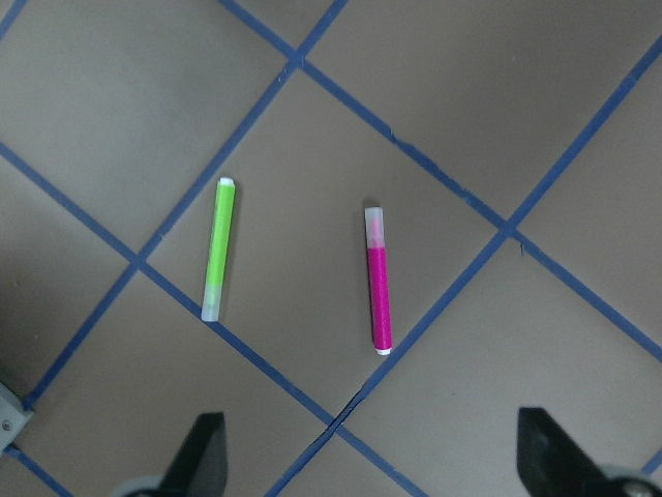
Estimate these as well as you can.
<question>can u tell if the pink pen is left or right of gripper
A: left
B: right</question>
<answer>B</answer>
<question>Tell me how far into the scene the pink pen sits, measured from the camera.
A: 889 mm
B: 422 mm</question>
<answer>B</answer>
